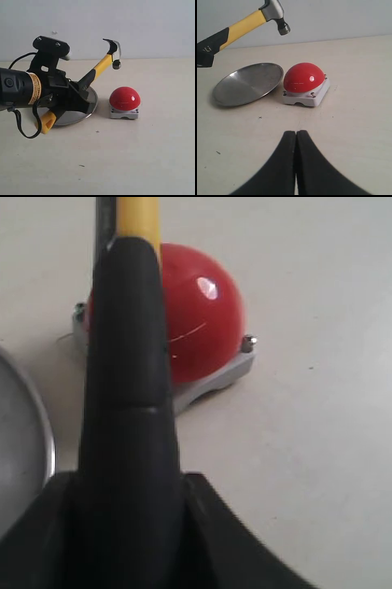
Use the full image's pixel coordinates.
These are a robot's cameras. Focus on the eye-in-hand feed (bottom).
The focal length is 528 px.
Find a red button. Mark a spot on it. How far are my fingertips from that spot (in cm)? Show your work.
Where the fingertips would meet: at (133, 508), depth ≈ 12.0 cm
Red button: at (203, 316), depth ≈ 27.1 cm
Ahead = object depth - fingertip depth = 27.1 - 12.0 = 15.1 cm
Right of the fingertips ≈ 3.8 cm
Down from the fingertips ≈ -5.8 cm
Distance = √(ahead² + right² + down²) = √(15.1² + 3.8² + (-5.8)²) = 16.6 cm
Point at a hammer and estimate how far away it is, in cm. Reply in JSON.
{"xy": [128, 348], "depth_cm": 10.0}
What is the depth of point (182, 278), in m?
0.273
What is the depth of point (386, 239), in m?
0.407
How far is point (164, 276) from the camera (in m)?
0.272
